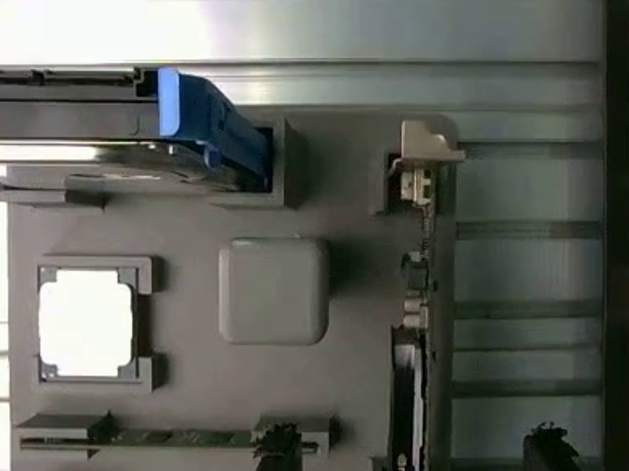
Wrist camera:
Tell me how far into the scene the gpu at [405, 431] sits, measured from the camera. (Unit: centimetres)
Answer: 23.3
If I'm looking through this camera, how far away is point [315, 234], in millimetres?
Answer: 312
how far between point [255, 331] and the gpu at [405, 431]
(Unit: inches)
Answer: 3.6
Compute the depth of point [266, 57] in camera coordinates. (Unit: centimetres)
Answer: 31.8
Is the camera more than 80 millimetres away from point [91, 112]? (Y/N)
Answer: Y
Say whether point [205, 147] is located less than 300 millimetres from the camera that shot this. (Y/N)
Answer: Y
